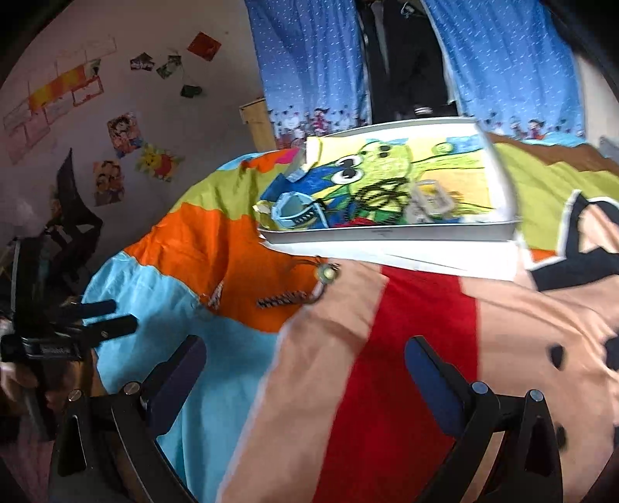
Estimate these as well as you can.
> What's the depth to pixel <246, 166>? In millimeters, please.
Estimated at 640 mm.
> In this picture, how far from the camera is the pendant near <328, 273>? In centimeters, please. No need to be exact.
28 cm or so.
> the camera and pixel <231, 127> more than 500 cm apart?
No.
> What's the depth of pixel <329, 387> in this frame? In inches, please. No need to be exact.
Around 7 in.
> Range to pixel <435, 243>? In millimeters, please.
Maybe 235 mm.
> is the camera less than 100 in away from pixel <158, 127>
Yes.
